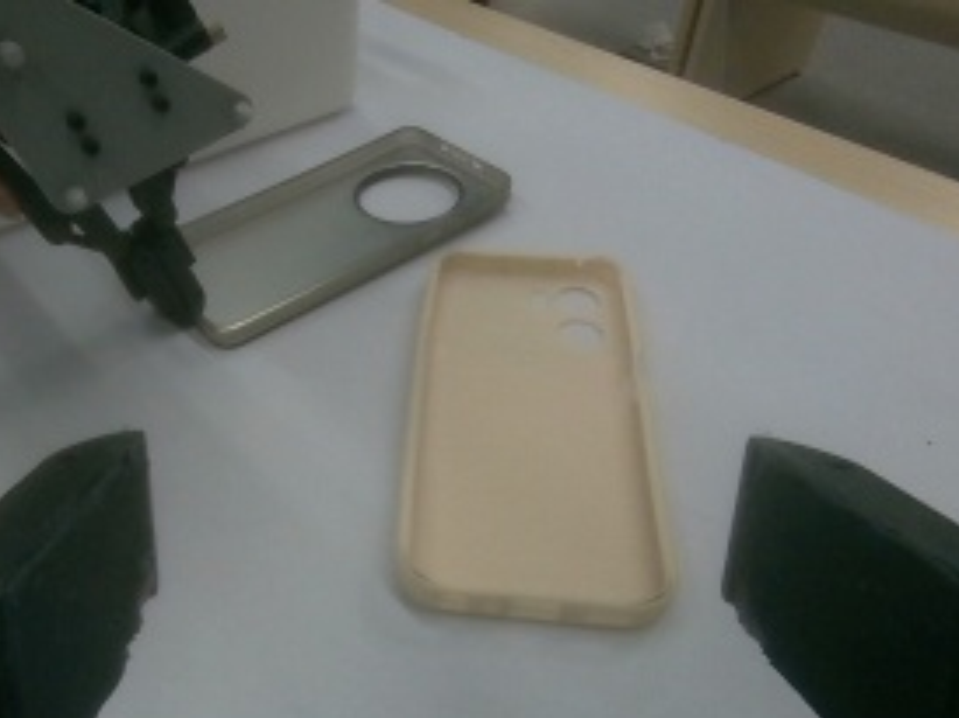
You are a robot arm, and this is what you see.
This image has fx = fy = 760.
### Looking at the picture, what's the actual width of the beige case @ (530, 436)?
about 3.3 inches

